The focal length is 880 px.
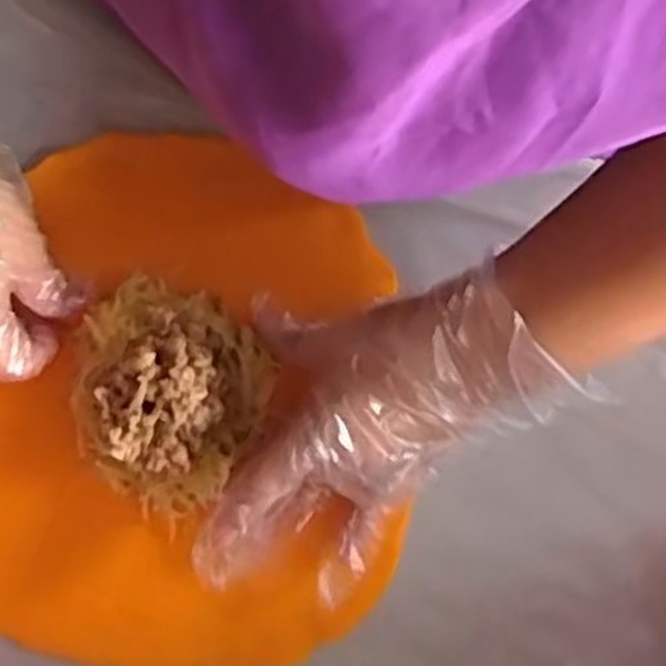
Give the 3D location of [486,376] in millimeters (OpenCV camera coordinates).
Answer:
(62, 15, 377)

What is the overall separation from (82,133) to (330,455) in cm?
22.3

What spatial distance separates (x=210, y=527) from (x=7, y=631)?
11.5 cm

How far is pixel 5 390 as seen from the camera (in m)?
0.438

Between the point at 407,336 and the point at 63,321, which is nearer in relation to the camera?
the point at 407,336

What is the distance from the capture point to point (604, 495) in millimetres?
467

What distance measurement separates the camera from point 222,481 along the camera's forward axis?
42.9 cm

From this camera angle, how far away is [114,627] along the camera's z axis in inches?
17.02

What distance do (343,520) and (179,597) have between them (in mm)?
85

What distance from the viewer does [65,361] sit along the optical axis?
17.24 inches

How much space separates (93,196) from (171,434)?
13.7cm

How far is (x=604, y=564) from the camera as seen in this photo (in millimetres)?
461

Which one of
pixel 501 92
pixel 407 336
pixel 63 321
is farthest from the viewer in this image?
pixel 63 321

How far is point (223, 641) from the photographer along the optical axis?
0.439 metres

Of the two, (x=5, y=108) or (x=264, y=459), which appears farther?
(x=5, y=108)

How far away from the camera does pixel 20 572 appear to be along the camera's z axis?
430 mm

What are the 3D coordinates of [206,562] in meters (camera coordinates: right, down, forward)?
(-0.056, 0.096, 0.400)

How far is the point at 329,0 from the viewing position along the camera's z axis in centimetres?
14.0

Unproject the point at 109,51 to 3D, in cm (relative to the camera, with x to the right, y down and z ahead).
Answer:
(-12.5, -15.7, 46.6)

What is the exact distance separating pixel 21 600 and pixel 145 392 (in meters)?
0.117

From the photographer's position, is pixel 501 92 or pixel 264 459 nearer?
pixel 501 92

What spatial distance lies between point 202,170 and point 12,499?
0.190m

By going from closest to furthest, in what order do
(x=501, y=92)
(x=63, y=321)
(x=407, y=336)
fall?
(x=501, y=92), (x=407, y=336), (x=63, y=321)
